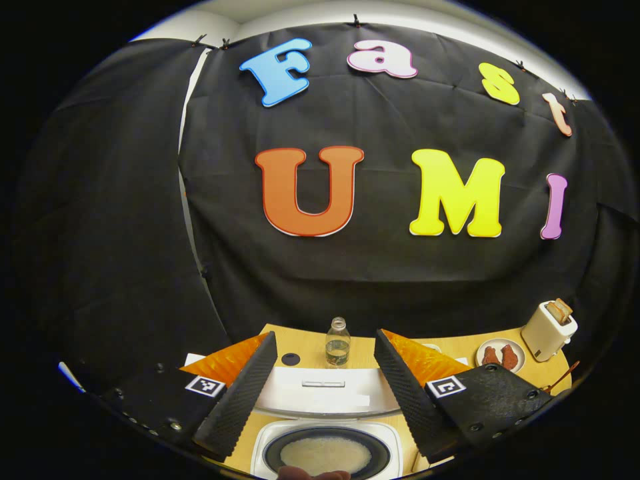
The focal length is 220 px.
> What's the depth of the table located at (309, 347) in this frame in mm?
550 mm
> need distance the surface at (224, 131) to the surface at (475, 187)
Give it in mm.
832 mm
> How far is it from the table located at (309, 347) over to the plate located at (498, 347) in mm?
600 mm
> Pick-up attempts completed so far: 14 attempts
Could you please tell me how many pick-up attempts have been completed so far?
So far, 14 attempts have been completed.
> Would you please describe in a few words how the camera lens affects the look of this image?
Strong fisheye distortion, dark corners
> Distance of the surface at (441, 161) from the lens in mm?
514 mm
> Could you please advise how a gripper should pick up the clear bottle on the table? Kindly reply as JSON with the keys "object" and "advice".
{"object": "clear bottle", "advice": "Grip it gently around the sides of the body, keep it upright, and lift it slowly."}
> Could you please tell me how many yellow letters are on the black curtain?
There are two yellow letters on the black curtain.
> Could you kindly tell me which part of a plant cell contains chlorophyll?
Chlorophyll is found in the chloroplasts of a plant cell.
